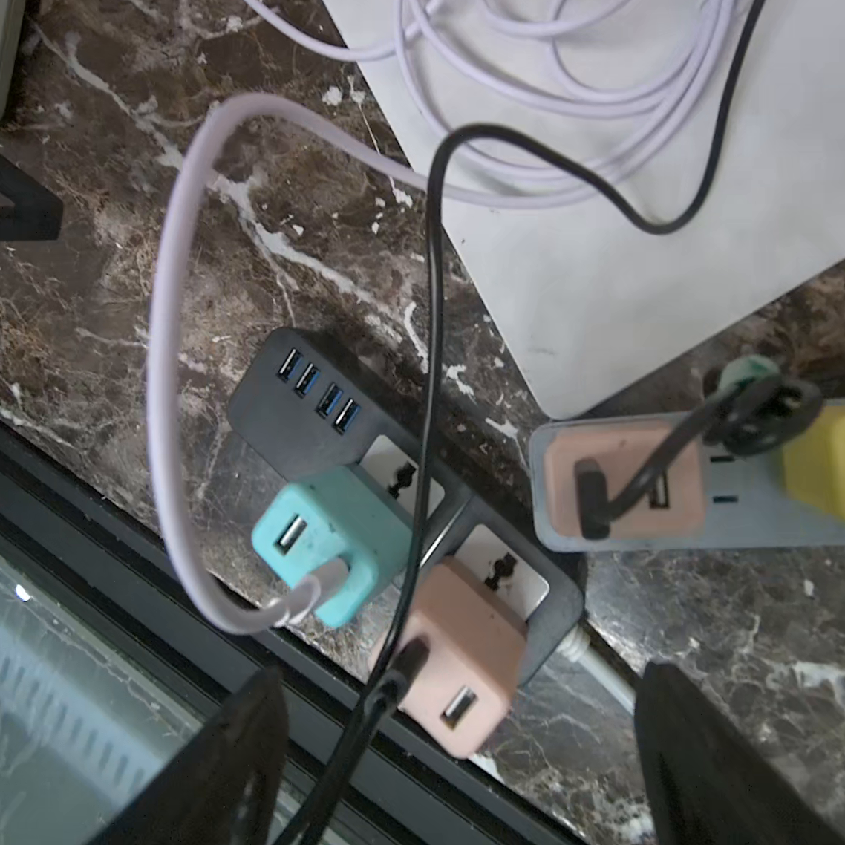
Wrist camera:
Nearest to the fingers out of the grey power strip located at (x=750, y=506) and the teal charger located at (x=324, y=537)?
The teal charger.
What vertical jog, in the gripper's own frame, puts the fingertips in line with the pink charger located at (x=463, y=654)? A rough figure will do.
Down 0.03 metres.
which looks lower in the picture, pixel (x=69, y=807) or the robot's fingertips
Pixel (x=69, y=807).
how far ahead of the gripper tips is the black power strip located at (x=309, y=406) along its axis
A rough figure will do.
0.12 metres.
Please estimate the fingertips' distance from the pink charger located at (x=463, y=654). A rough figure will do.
0.05 metres.
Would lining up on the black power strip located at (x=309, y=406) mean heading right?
No.
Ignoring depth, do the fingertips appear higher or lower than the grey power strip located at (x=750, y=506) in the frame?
Lower.
